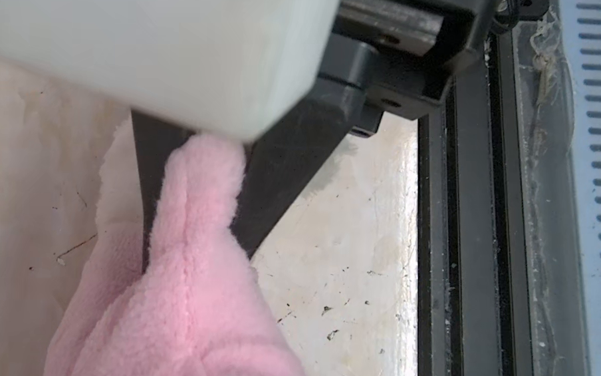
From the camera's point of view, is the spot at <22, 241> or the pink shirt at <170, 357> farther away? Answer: the spot at <22, 241>
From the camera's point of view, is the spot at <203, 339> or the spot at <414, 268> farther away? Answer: the spot at <414, 268>
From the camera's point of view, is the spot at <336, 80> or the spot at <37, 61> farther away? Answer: the spot at <336, 80>
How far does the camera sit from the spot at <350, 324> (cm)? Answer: ~28.3cm
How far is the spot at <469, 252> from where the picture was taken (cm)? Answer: ~30.3cm
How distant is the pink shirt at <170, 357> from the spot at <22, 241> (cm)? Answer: ~25.0cm
